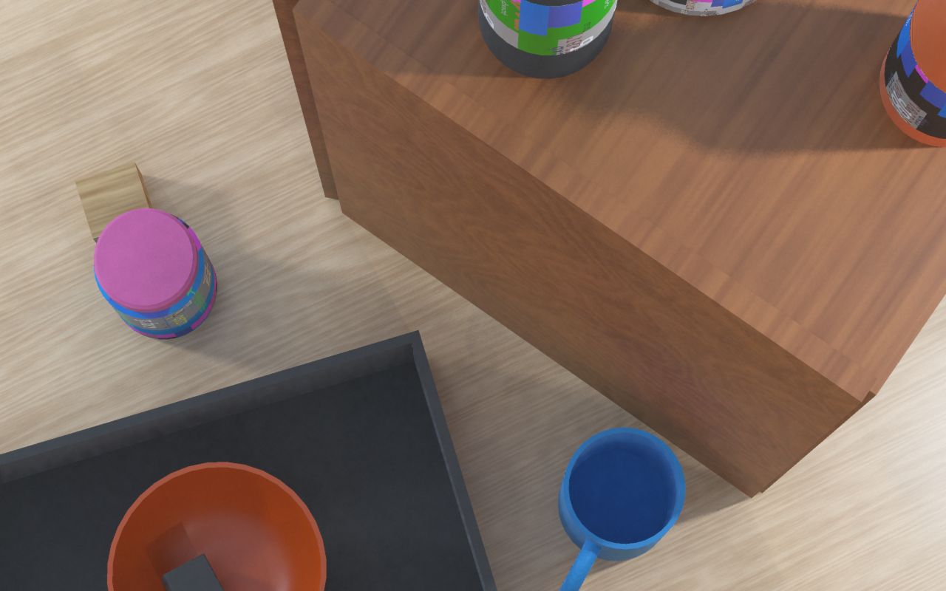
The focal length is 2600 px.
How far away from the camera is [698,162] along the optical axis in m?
1.140

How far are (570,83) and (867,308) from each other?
0.163 m

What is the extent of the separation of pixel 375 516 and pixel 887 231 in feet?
1.680

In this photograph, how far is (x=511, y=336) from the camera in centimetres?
158.0

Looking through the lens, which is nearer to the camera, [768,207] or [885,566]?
[768,207]

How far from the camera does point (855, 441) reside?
1569 millimetres

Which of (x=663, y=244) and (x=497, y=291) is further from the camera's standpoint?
(x=497, y=291)

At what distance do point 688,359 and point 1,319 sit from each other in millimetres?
489

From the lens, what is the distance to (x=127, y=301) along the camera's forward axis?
1.479 metres

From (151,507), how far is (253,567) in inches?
2.81

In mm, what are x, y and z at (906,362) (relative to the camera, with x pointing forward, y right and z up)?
(1577, 263, -41)

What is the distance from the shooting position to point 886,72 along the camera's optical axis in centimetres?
112.5

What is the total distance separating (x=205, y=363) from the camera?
1577mm

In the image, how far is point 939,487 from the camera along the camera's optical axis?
1.564 meters

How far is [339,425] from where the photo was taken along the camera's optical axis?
1568 millimetres

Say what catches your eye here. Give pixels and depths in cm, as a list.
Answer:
- block (111,196): 155.6 cm
- jar (155,273): 148.2 cm

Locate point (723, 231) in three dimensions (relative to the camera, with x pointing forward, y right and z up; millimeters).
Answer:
(1135, 109, 28)

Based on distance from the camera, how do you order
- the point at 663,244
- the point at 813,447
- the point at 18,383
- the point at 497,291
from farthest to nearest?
the point at 18,383, the point at 497,291, the point at 813,447, the point at 663,244
